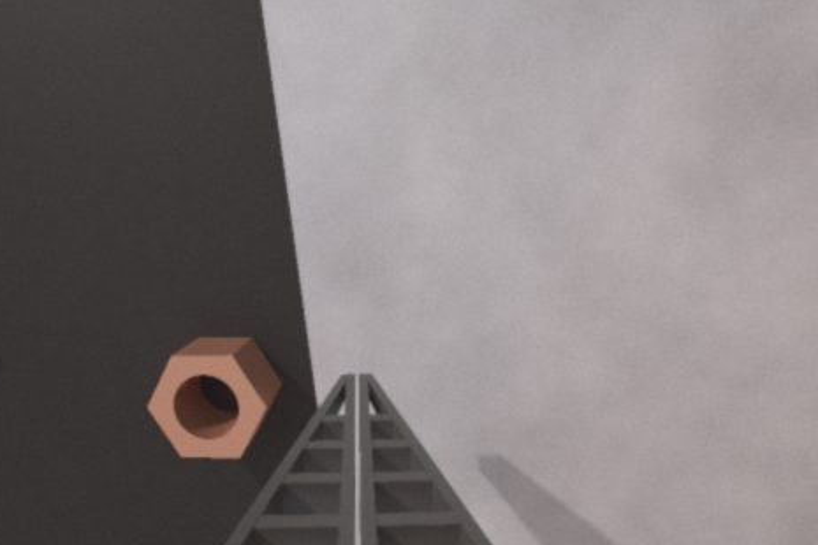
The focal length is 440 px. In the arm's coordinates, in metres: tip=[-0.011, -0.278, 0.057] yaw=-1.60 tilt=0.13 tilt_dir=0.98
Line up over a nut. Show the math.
Nut: at (197, 414)
Where the gripper would land: (367, 342)
Offset right in the image ≈ -0.054 m
Offset up in the image ≈ -0.024 m
Image right, in the arm's axes = (cos(yaw), sin(yaw)) = (cos(-1.60), sin(-1.60)) = (-0.029, -1.000)
Image up, in the arm's axes = (-sin(yaw), cos(yaw)) = (1.000, -0.029)
Move = offset right × image right + offset up × image up = -0.054 × (-0.029, -1.000) + (-0.024) × (1.000, -0.029) = (-0.022, 0.055) m
New position = tip + move = (-0.011, -0.278) + (-0.022, 0.055) = (-0.033, -0.223) m
Distance to move = √((-0.022)² + 0.055²) = 0.059 m
Lined up to begin with (within 0.02 m)? 0.059 ≥ 0.02, so no
